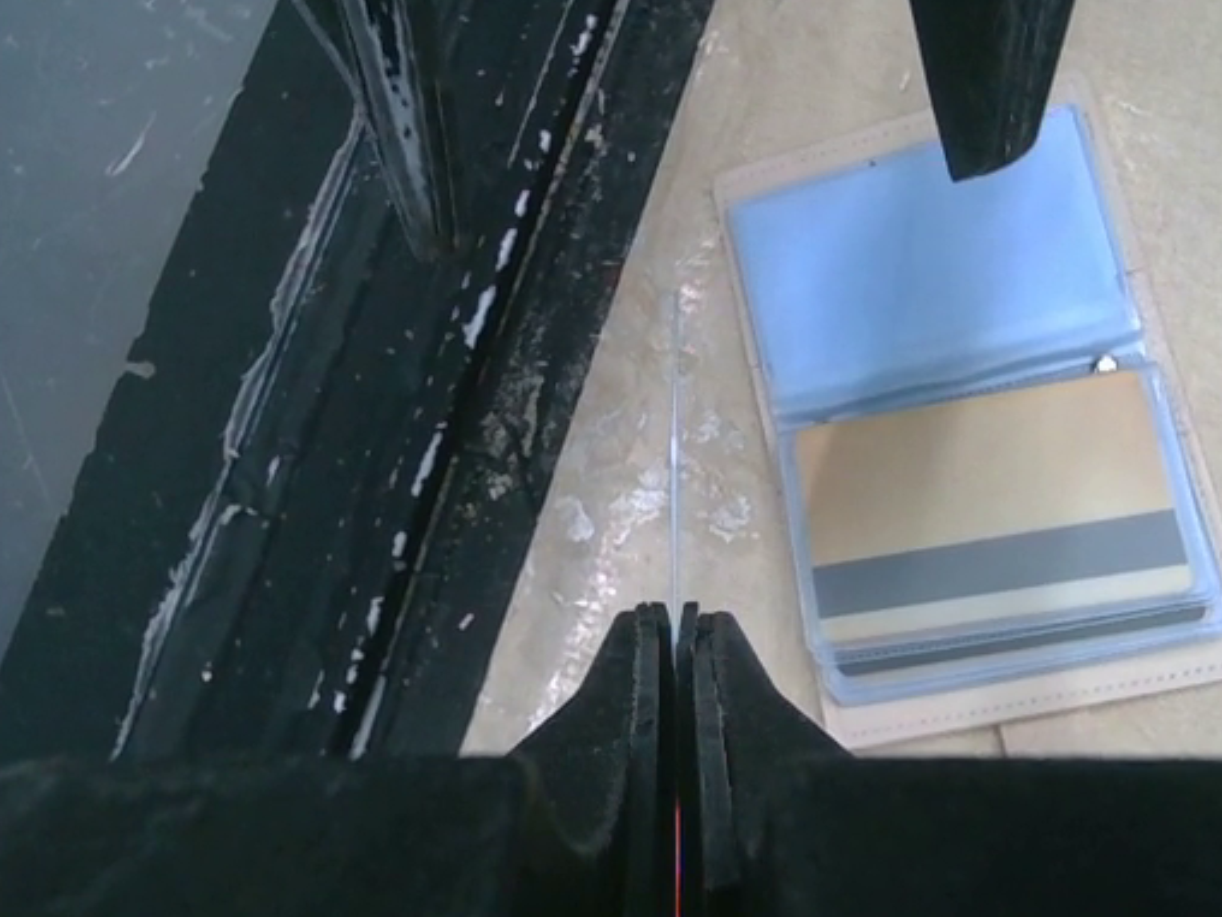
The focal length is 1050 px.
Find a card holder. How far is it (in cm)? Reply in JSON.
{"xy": [1011, 559], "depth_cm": 24.7}
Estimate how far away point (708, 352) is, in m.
0.29
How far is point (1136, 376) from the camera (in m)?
0.25
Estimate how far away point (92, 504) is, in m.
0.32
